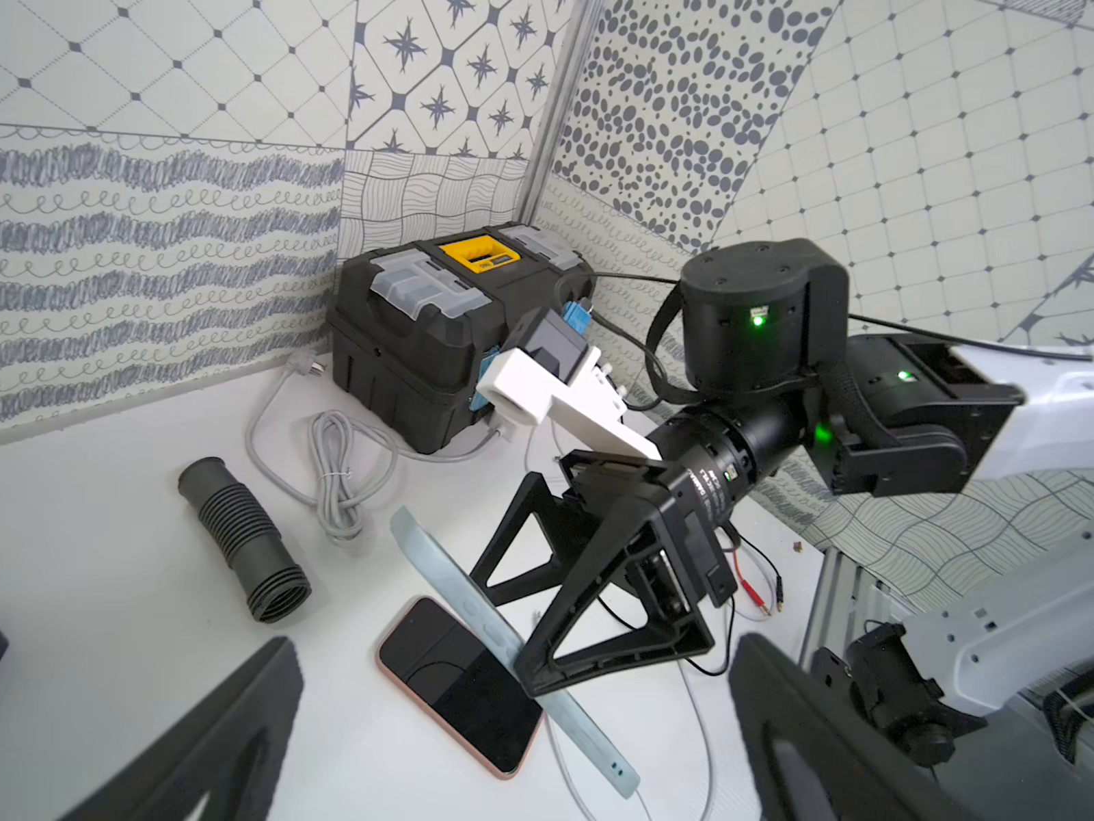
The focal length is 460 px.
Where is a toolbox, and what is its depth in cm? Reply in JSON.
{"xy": [427, 306], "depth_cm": 51.1}
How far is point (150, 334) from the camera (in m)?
0.520
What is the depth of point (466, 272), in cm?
60.2
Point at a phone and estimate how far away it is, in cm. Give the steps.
Pixel: (431, 657)
Endpoints: (397, 623), (528, 747)
Span in the image = √((528 - 397)² + (747 - 623)²) = 180 px
Real span ≈ 14.9 cm
Distance from the camera = focal length × real span / span in the image = 460 × 14.9 / 180 = 38.1 cm
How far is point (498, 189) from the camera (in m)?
0.831
